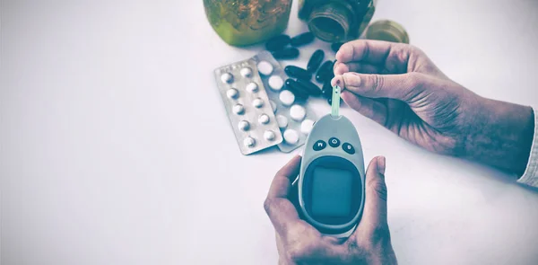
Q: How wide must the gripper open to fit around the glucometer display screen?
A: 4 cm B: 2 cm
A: A: 4 cm
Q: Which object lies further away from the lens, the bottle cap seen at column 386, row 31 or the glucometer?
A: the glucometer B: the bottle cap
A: B: the bottle cap
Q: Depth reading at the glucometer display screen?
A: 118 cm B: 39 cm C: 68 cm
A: B: 39 cm
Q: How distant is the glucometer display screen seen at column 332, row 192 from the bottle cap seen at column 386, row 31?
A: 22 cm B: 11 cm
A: A: 22 cm
